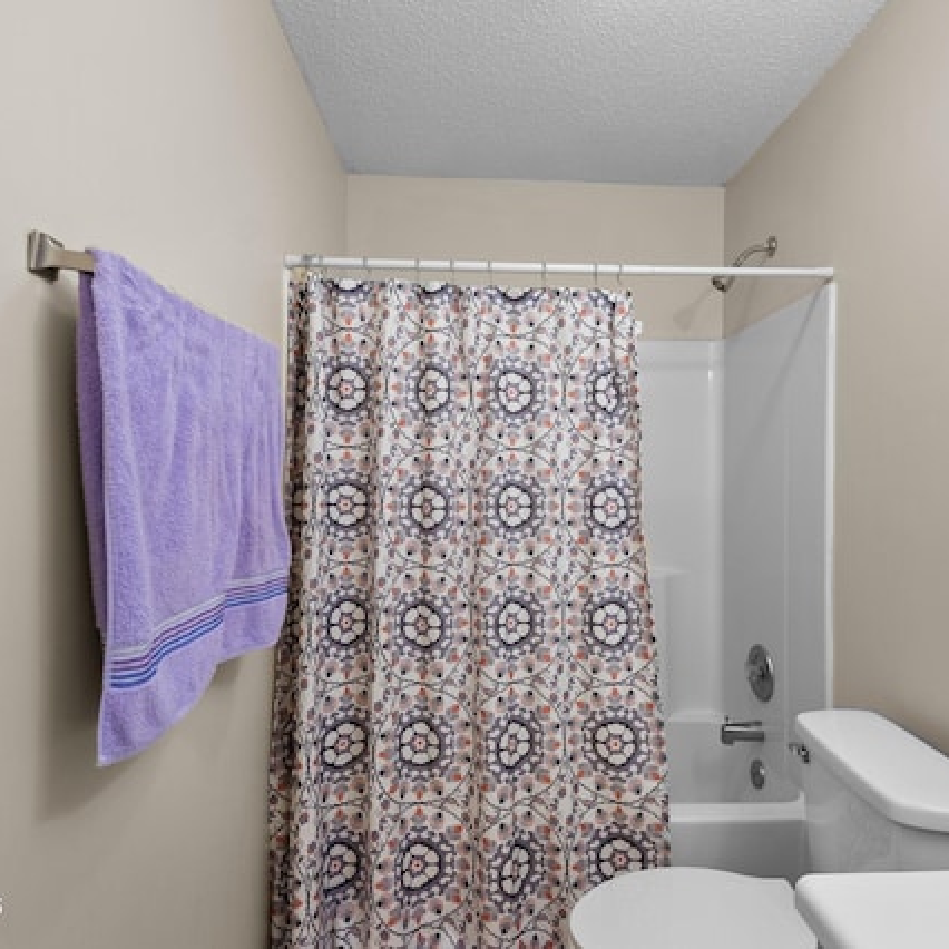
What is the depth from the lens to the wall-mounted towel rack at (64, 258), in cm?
73.4
